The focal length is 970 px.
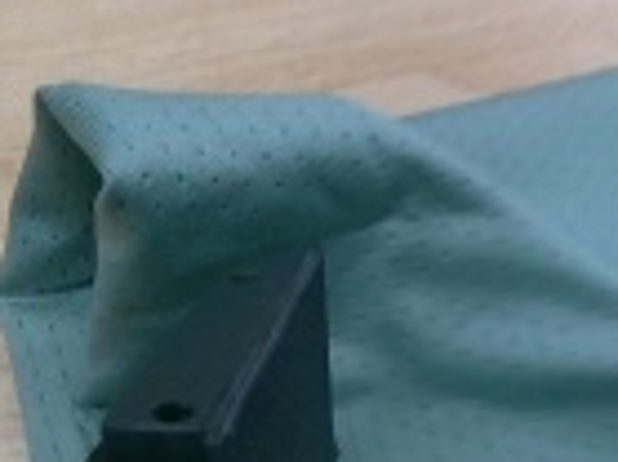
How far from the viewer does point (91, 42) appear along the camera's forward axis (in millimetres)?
154

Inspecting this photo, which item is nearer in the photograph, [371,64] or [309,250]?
[309,250]

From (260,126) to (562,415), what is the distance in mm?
42

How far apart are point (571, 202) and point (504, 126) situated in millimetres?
16

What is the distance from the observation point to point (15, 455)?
0.11 metres

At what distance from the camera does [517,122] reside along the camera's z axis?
14.0cm

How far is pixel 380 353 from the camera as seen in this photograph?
0.336 feet

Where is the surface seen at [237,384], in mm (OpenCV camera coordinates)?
(-5, 12, 74)

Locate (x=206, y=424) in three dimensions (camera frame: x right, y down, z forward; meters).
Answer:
(-0.007, 0.013, 0.069)

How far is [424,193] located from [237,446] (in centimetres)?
3.9

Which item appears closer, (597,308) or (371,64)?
(597,308)

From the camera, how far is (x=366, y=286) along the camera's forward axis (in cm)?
10.3

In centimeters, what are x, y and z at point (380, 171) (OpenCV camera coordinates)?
(0.7, -0.6, 9.8)

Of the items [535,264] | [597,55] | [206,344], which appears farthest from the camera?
[597,55]

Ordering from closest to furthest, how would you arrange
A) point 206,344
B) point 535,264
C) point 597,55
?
1. point 206,344
2. point 535,264
3. point 597,55

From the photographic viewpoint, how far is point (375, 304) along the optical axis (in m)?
0.10

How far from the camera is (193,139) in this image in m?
0.09

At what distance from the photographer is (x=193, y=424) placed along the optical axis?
6.9cm

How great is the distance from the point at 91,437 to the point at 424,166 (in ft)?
0.14

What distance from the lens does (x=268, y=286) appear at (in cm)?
9.1

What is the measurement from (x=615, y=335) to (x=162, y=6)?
0.09 meters
